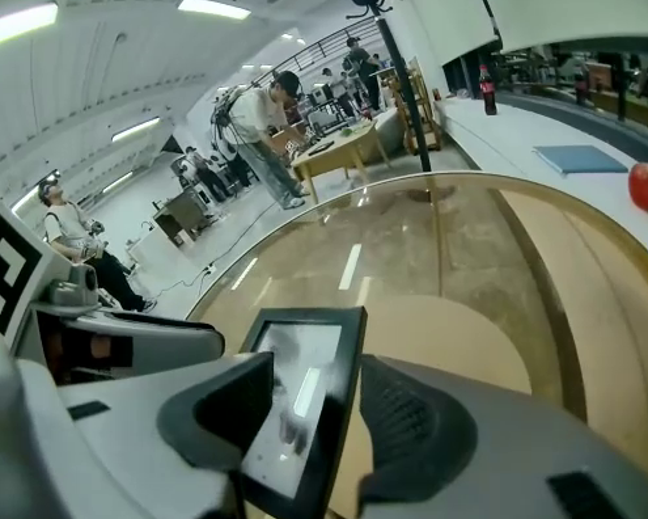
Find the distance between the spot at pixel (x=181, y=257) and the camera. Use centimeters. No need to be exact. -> 262
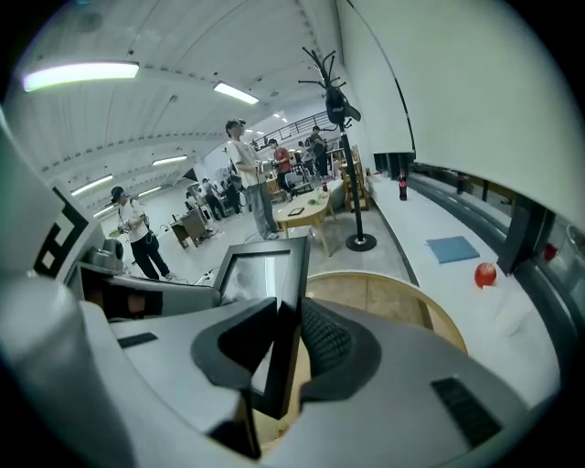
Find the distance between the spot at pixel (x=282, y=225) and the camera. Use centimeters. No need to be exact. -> 128
